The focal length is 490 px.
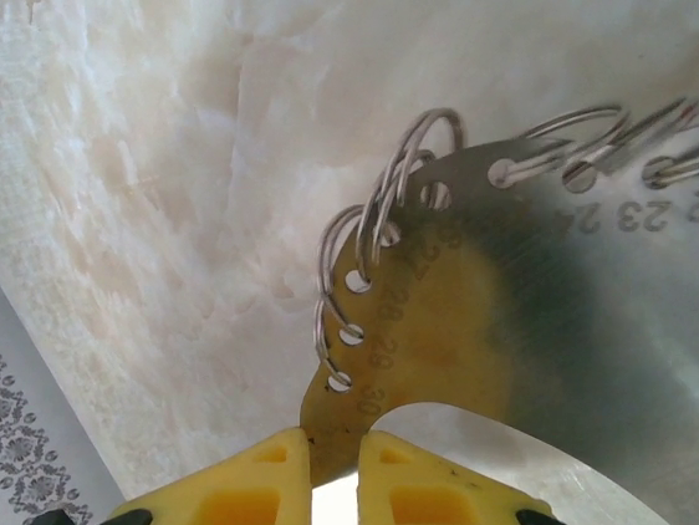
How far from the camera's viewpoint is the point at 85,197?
0.32 m

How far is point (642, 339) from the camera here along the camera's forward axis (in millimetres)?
117

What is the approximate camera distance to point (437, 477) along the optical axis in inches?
2.81

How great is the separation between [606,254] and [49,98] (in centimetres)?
32.3

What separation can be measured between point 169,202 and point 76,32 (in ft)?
0.32

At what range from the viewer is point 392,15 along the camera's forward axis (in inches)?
5.09

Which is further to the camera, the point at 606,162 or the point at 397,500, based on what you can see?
the point at 606,162

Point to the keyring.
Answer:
(582, 317)

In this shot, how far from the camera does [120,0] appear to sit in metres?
0.21

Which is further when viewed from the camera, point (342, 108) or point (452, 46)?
point (342, 108)

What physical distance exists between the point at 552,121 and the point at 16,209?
48.3cm

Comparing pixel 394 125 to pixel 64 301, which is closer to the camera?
pixel 394 125

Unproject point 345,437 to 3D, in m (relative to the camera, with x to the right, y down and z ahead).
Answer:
(-0.001, 0.036, 0.099)

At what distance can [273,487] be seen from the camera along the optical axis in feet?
0.23

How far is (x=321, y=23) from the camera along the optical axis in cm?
14.5

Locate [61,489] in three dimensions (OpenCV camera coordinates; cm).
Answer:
(-38.9, 30.7, 63.7)

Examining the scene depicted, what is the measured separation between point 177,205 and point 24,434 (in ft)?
1.95

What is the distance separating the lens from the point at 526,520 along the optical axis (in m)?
0.06
